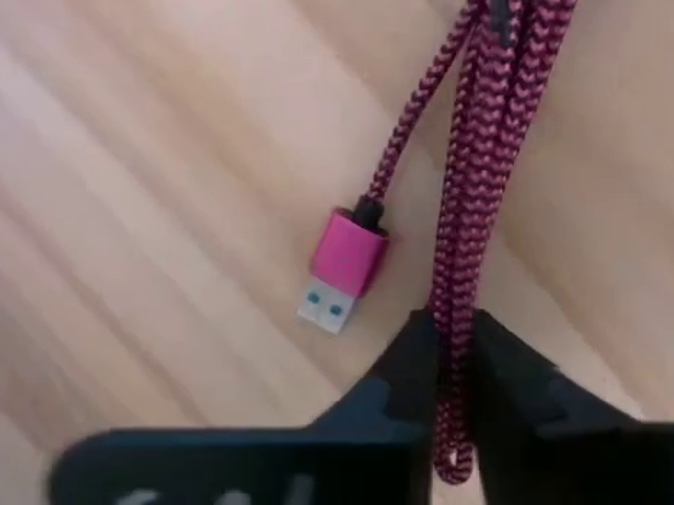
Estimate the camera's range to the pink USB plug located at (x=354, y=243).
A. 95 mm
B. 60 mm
A.
